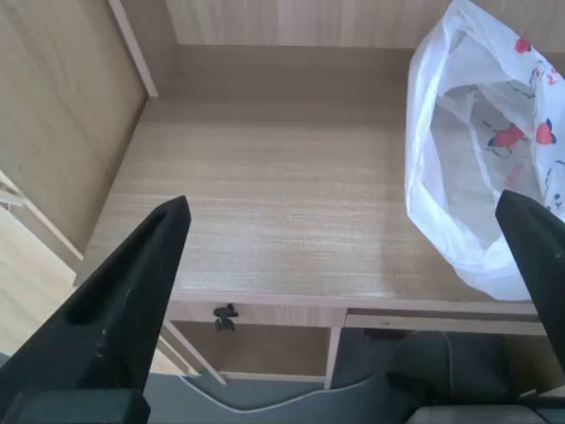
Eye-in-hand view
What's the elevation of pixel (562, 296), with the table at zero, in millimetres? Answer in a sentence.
Relative to the table, the height of pixel (562, 296) is 331 mm.

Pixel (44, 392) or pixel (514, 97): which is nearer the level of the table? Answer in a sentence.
The one that's lower is pixel (514, 97).

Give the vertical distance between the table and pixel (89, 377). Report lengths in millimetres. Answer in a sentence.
Relative to the table, the height of pixel (89, 377) is 345 mm.

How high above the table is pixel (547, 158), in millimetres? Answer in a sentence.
Measured up from the table, pixel (547, 158) is at 80 mm.

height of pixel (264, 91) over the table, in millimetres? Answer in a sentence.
Pixel (264, 91) is 0 mm above the table.

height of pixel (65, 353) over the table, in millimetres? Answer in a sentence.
Relative to the table, the height of pixel (65, 353) is 345 mm.

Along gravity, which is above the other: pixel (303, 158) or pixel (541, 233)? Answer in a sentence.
Of pixel (303, 158) and pixel (541, 233), pixel (541, 233) is higher.

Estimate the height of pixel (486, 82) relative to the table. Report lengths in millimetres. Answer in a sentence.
Relative to the table, the height of pixel (486, 82) is 66 mm.

